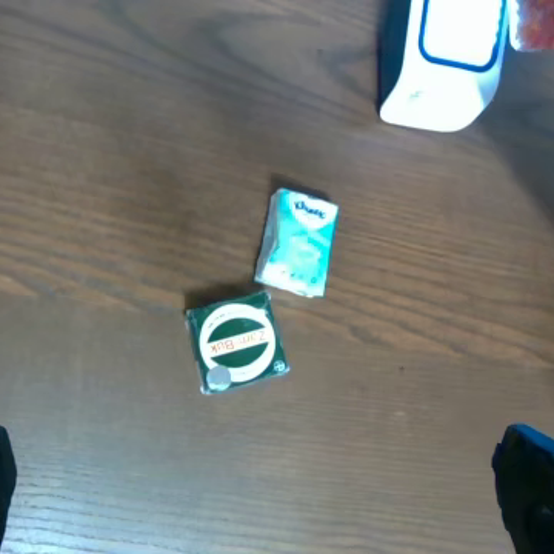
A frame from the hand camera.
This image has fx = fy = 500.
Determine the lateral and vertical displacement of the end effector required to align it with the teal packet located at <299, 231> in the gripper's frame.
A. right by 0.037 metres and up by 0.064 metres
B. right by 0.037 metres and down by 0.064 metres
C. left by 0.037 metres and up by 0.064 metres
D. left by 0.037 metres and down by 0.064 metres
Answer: B
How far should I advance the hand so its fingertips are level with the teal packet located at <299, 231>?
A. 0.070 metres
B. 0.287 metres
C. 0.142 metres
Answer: B
